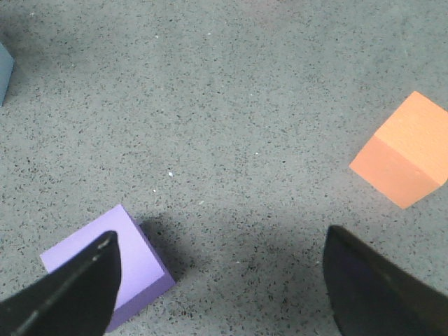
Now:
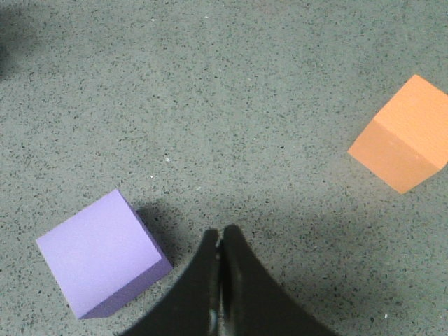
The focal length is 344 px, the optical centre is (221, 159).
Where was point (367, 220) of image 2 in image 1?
[369, 235]
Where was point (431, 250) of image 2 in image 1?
[434, 265]
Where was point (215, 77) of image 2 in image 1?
[218, 92]
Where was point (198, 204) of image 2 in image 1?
[200, 218]
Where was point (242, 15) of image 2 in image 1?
[244, 31]
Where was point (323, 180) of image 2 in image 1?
[325, 195]
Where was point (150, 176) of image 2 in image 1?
[153, 190]
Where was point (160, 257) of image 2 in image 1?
[163, 273]
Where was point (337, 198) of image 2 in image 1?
[338, 213]
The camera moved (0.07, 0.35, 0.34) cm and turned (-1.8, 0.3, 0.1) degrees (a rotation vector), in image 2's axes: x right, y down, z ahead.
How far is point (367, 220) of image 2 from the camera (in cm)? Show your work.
Same point in image 1: (369, 235)
Lens distortion: small
Corrected for the turn = (369, 235) rotated by (1.8, -0.3, -0.1) degrees = (366, 223)
Disparity in y = 223 - 220 = 3 px, too small to triangulate
Depth ≈ 29.7 cm
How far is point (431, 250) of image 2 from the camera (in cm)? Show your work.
Same point in image 1: (434, 265)
Lens distortion: small
Corrected for the turn = (434, 265) rotated by (1.8, -0.3, -0.1) degrees = (430, 253)
Disparity in y = 253 - 250 = 3 px, too small to triangulate
Depth ≈ 28.8 cm
